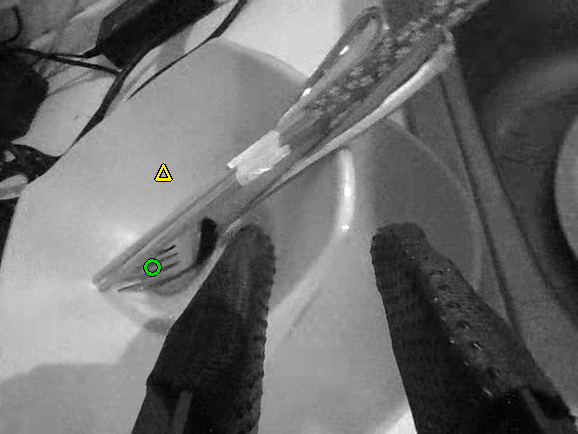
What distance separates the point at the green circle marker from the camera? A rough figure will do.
about 19 centimetres
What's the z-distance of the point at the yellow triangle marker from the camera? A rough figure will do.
about 21 centimetres
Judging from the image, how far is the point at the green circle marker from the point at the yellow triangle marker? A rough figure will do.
about 6 centimetres
